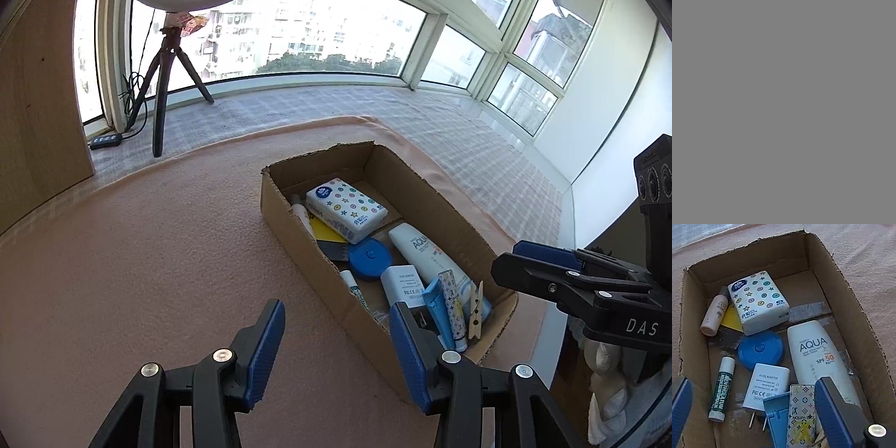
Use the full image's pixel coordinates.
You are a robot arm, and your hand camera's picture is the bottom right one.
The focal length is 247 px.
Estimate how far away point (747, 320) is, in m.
0.257
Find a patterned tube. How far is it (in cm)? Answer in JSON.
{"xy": [801, 424], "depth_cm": 18.3}
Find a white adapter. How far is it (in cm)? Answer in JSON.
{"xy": [765, 386], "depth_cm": 22.0}
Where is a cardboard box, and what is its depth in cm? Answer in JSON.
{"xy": [879, 360], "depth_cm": 18.1}
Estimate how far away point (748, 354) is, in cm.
26.2
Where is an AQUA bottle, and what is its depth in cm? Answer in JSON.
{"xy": [817, 360], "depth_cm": 21.8}
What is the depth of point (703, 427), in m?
0.213
